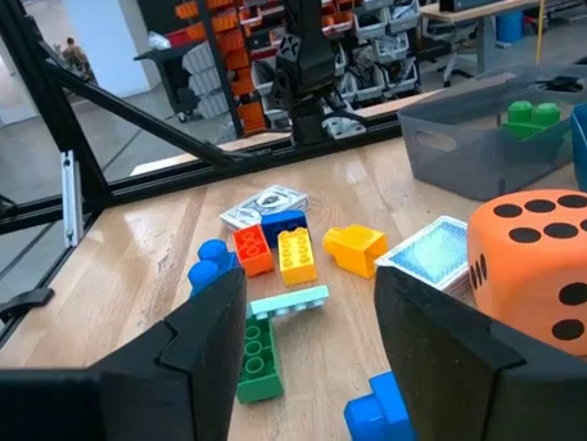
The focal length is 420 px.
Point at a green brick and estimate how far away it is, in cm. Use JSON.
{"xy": [260, 381], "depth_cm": 27.4}
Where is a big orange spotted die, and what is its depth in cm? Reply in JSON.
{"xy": [556, 252], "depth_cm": 22.7}
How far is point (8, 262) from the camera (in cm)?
262.6
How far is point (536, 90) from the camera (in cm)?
52.7
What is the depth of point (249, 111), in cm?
264.7
